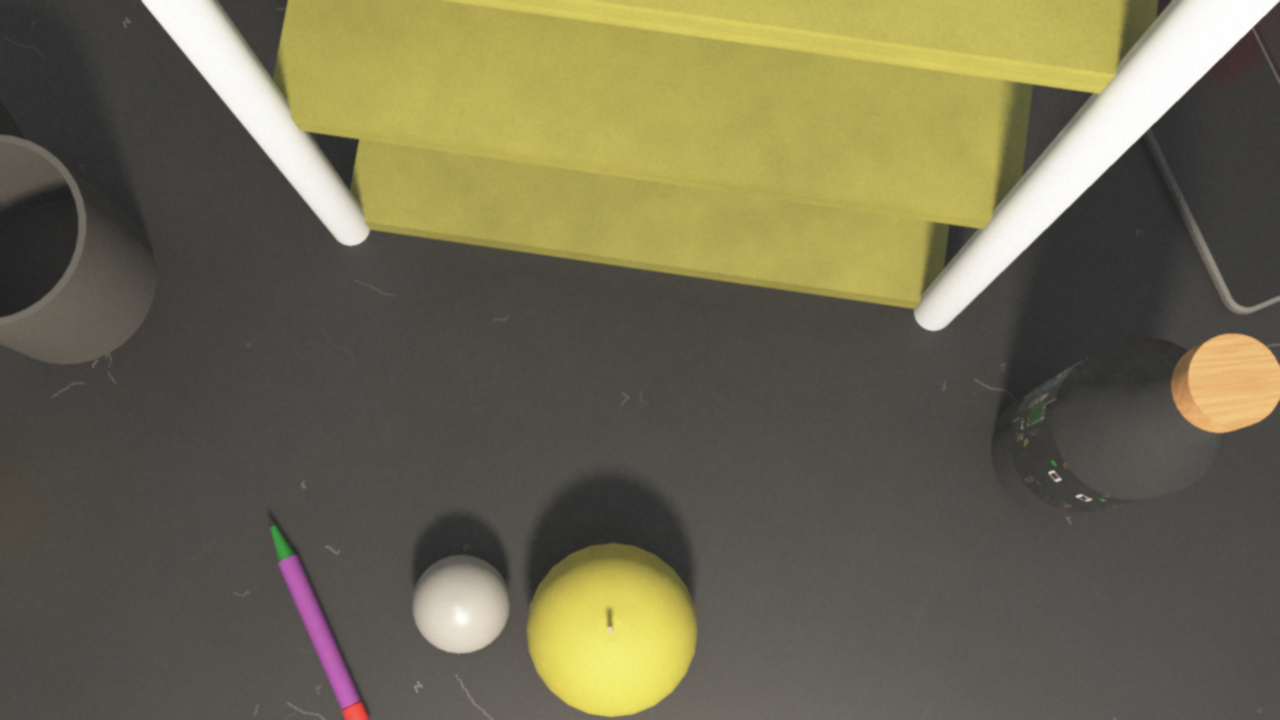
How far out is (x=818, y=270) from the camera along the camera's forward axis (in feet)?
2.455

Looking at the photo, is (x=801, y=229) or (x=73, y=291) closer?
(x=73, y=291)

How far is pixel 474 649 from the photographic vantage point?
28.04 inches

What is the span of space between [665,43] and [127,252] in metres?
0.275

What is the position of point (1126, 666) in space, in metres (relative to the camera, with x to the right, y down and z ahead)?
(0.219, 0.138, 0.735)

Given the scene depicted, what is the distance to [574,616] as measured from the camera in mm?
675

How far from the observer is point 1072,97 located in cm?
77.7

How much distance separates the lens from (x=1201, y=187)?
76.2cm

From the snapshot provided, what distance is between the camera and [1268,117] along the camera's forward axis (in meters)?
0.767

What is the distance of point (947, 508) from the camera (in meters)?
0.747

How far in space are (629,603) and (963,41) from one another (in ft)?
1.038

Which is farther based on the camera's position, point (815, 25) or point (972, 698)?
point (972, 698)

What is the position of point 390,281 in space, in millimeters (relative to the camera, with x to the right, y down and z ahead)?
(-117, -37, 765)

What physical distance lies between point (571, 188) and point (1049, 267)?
0.742 ft

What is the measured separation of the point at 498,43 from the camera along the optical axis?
601mm

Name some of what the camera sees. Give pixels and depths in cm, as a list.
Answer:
- pen (318, 628): 73.0 cm

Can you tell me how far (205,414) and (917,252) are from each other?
0.336 m

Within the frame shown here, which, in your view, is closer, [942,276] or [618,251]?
[942,276]
